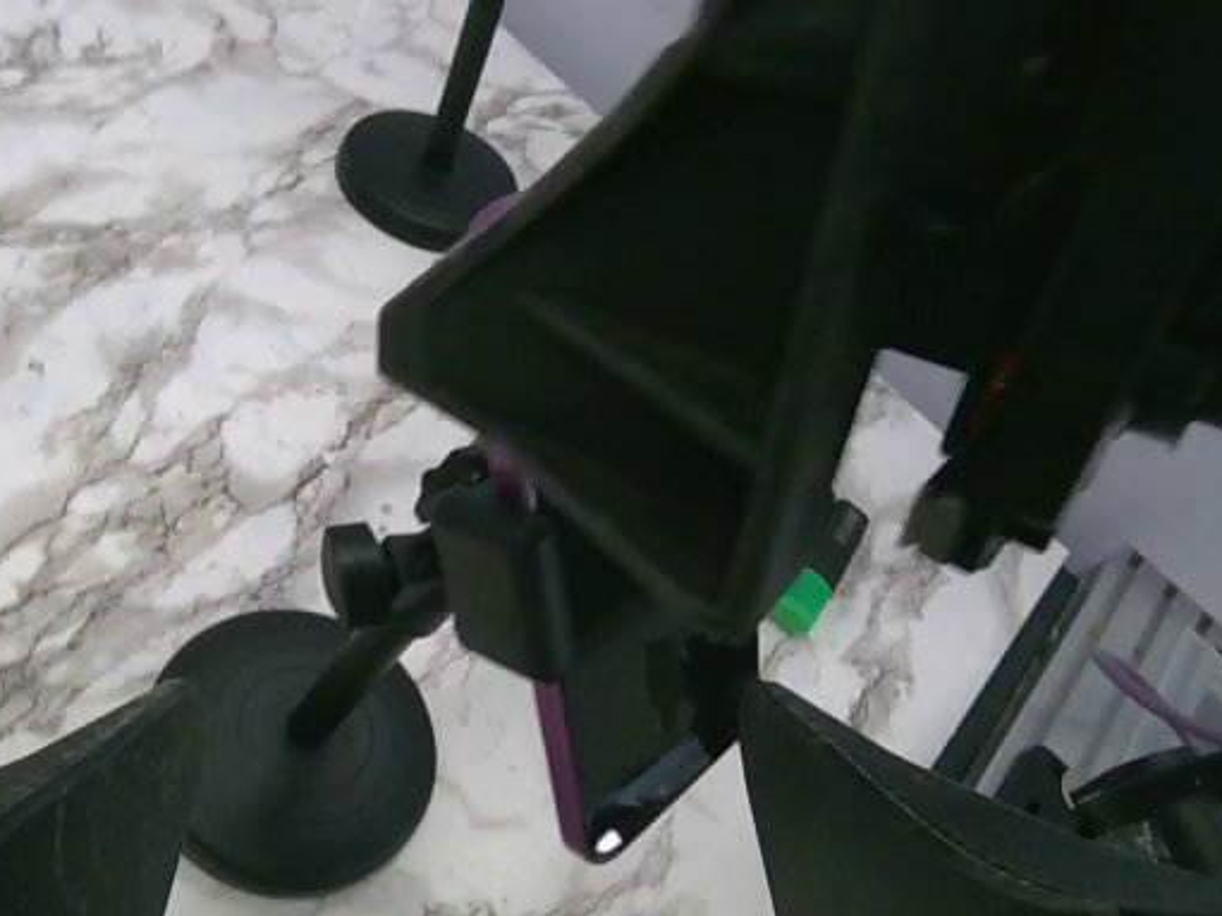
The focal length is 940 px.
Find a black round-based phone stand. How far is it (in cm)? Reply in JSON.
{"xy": [292, 819], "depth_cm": 34.3}
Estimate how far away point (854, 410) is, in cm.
10.6
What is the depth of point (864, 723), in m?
0.480
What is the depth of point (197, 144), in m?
0.522
